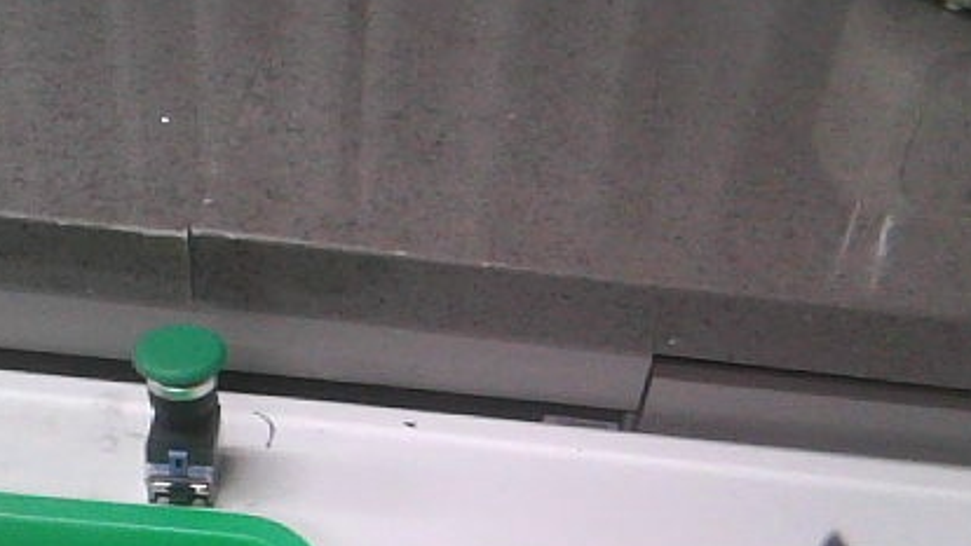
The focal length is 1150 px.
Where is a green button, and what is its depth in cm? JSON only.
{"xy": [184, 352], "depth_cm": 48.3}
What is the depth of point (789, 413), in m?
0.58
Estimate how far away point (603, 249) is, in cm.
55.0
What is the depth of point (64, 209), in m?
0.53
